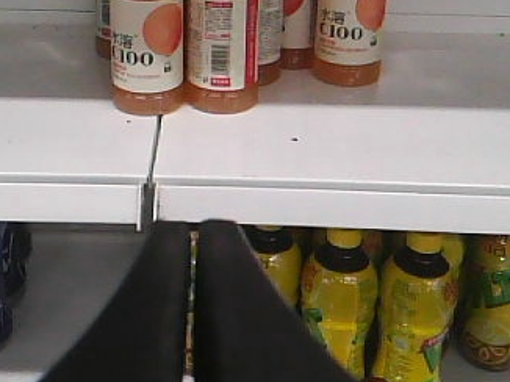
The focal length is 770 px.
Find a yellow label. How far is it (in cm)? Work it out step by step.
Pixel: (416, 304)
Opposite edges: (382, 327), (444, 337)
Apparent span = √((444 − 382)² + (337 − 327)²) = 63 px
Physical span ≈ 5.3 cm
Depth = focal length × physical span / apparent span = 770 × 5.3 / 63 = 64.8 cm
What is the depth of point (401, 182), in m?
0.564
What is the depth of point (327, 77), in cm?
72.8
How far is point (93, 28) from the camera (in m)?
0.858
